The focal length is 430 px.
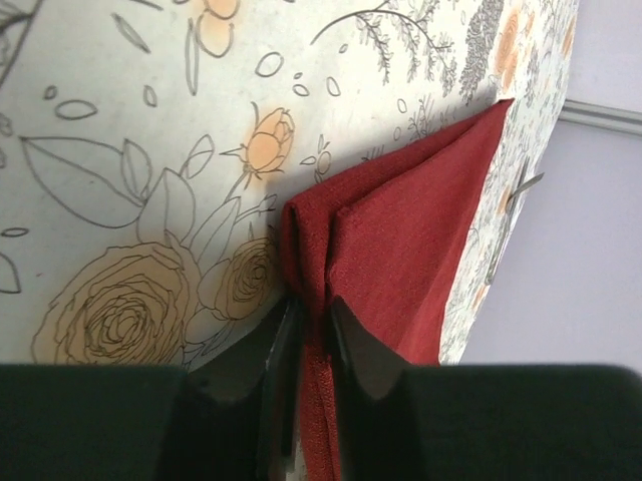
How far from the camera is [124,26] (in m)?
0.071

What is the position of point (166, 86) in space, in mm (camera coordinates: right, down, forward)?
(-29, -29, 81)

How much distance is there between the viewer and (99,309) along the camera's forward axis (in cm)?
8.6

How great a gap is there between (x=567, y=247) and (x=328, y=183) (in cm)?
73.5

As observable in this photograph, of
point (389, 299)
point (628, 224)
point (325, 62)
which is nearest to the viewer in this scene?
point (325, 62)

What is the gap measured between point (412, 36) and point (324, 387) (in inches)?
5.20

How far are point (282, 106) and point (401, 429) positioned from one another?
9.2 centimetres

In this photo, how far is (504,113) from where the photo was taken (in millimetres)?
297

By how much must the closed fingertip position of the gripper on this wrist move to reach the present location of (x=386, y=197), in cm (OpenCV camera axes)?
(2.8, -3.7, 1.7)

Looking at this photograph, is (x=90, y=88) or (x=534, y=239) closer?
(x=90, y=88)

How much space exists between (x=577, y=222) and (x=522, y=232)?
3.48 inches

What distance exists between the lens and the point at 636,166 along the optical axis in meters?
0.713

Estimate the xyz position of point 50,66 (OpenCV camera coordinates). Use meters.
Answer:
(-0.040, -0.026, 0.064)

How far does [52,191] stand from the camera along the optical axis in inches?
2.77

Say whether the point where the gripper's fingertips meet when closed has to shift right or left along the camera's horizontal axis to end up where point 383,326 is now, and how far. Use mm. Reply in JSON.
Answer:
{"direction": "right", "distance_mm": 35}

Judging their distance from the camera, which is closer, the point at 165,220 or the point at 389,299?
the point at 165,220

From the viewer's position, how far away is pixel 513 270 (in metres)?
0.773

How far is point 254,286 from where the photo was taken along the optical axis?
13.0 centimetres

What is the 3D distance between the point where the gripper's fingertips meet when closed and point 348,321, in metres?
0.038

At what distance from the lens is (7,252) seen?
2.65 inches

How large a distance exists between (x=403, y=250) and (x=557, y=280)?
0.654 m

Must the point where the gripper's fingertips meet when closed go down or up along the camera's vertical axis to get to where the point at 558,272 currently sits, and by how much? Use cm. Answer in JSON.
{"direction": "down", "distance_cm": 3.4}

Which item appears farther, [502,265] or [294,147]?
[502,265]

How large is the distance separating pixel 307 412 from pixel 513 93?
312mm

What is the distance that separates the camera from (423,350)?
333 millimetres

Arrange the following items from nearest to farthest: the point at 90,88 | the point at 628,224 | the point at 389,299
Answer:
the point at 90,88 < the point at 389,299 < the point at 628,224

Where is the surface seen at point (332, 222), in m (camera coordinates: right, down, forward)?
(0.004, -0.006, 0.141)
